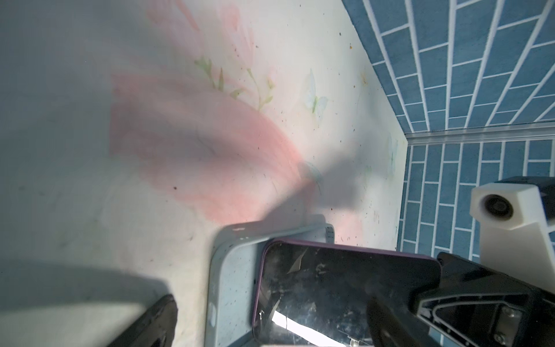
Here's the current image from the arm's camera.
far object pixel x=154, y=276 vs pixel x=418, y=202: pixel x=418, y=202
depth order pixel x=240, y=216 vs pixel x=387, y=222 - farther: pixel x=387, y=222
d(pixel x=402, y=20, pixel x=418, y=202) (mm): 558
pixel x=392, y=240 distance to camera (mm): 556
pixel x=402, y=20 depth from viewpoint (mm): 262
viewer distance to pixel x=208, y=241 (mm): 111
